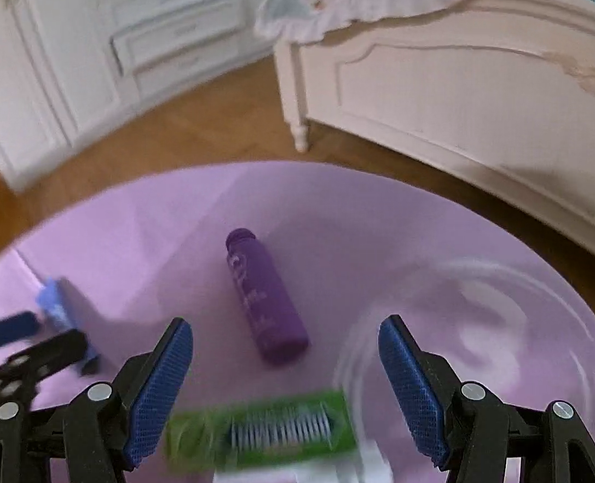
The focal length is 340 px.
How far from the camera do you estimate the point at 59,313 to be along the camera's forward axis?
0.187 meters

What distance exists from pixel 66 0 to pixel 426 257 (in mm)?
1987

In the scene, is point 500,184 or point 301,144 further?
point 301,144

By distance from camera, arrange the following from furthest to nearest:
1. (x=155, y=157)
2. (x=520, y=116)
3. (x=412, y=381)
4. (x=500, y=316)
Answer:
(x=155, y=157) > (x=520, y=116) > (x=500, y=316) > (x=412, y=381)

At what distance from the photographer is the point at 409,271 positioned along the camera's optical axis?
0.192 metres

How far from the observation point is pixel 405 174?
1.118 meters

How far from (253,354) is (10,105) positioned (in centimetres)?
192.3

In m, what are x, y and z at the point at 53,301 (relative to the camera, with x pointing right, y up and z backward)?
(-0.174, -0.043, -0.194)

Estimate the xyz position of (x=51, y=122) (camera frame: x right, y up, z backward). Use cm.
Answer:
(-133.0, 65.3, -140.6)

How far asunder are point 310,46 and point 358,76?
181 millimetres

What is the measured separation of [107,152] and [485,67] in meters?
1.694

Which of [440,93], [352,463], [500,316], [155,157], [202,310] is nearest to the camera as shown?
[352,463]

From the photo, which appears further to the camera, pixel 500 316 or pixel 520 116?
pixel 520 116

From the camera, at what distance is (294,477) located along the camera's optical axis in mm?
125

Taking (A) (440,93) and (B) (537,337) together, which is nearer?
(B) (537,337)

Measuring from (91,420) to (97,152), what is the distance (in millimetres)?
1887

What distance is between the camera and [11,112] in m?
1.197

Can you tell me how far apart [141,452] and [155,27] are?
2.107m

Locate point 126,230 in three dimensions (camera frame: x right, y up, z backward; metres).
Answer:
(-0.135, 0.009, -0.243)

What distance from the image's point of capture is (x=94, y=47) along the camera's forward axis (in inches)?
53.87

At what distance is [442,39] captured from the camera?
2.087 feet

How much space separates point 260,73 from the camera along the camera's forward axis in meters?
1.945

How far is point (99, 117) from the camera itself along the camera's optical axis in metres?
1.604
